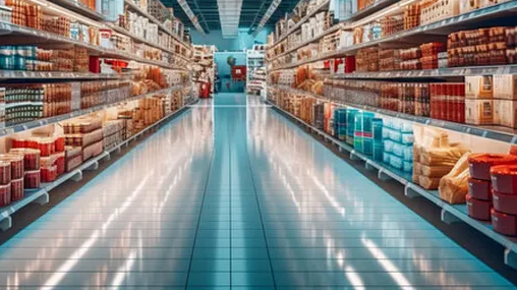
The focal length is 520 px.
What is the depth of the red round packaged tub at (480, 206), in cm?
306.4
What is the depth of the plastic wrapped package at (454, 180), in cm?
352.1
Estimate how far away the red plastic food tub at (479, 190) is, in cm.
304.3
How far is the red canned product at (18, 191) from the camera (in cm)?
372.3
